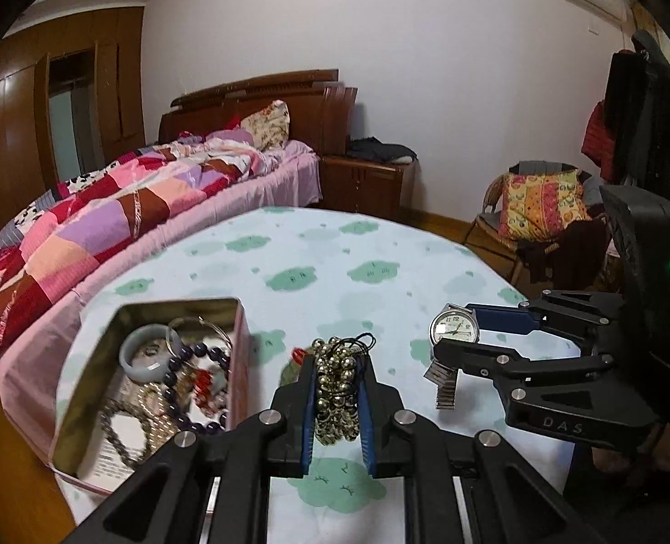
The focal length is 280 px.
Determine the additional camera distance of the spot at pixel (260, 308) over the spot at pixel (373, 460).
24.4 cm
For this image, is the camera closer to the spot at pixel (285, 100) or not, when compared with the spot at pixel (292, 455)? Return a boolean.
false
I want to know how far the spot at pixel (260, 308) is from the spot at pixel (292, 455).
25.4 cm
